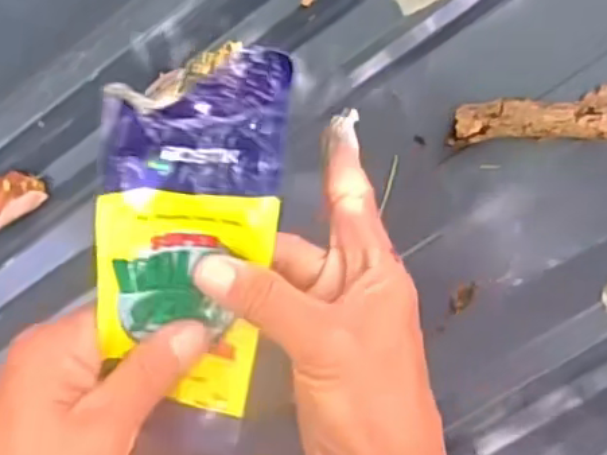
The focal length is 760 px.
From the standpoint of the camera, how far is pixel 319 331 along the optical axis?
0.292 m

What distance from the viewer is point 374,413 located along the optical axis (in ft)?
0.952

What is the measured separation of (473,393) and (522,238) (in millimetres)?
109

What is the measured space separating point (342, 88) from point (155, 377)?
23.8 centimetres

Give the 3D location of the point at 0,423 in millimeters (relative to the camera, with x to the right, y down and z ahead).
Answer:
(-112, 72, 280)

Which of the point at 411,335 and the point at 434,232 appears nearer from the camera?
the point at 411,335

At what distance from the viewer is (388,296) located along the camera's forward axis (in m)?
0.309

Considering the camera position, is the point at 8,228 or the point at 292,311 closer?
the point at 292,311

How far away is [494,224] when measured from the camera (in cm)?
50.6

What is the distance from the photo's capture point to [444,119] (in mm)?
495

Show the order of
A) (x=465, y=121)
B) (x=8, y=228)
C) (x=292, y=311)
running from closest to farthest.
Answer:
(x=292, y=311)
(x=465, y=121)
(x=8, y=228)

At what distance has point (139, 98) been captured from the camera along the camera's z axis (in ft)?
0.895

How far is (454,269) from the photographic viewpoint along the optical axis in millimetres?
511

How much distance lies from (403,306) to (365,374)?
0.123 feet

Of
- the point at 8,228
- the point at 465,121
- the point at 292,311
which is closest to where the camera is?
the point at 292,311

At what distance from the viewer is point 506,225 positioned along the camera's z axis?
0.506 metres

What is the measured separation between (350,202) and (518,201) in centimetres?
20.8

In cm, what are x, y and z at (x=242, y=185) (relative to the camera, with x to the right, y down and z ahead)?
(-2.4, -1.7, 30.2)

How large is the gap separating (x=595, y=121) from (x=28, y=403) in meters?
0.357

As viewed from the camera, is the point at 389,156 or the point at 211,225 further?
the point at 389,156

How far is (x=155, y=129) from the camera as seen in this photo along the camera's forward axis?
0.281 meters

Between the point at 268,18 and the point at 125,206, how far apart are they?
250 mm

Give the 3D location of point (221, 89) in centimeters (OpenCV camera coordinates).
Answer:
(-3.1, -5.2, 28.4)
